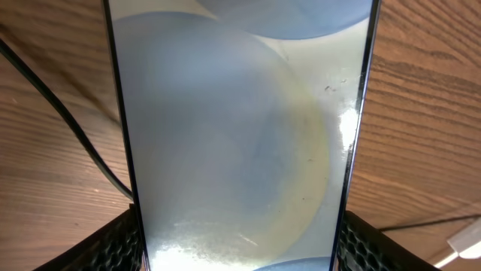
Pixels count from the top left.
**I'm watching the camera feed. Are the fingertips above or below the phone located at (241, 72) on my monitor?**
In the picture, the fingertips are below the phone located at (241, 72).

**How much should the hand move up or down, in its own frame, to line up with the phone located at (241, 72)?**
Nudge it 57mm up.

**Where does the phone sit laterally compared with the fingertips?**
Around 1mm to the right.

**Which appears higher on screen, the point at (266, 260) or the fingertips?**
The fingertips are higher in the image.

